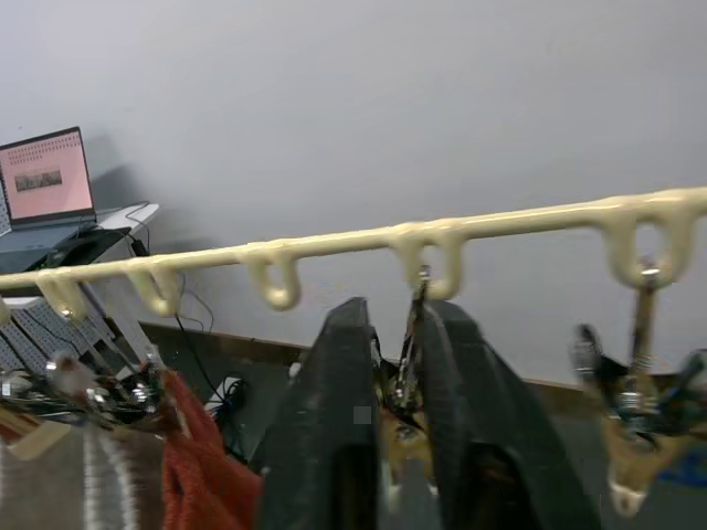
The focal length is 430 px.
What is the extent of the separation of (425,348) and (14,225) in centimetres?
140.7

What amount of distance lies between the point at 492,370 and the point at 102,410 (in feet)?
0.397

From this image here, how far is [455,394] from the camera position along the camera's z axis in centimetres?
6.7

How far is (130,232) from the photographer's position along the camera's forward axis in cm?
93.3

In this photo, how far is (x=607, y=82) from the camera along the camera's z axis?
2.030 feet

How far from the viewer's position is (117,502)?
0.448 feet

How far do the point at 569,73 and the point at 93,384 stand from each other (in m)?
0.715

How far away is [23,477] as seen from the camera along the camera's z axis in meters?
0.149

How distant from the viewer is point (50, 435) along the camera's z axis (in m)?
0.145

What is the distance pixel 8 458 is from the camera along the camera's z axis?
0.491 ft

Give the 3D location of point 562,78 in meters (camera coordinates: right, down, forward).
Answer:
(0.314, -0.274, 0.640)

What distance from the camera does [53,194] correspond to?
3.548 ft

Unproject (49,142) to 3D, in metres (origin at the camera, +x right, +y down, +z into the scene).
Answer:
(-0.774, -0.300, 1.077)
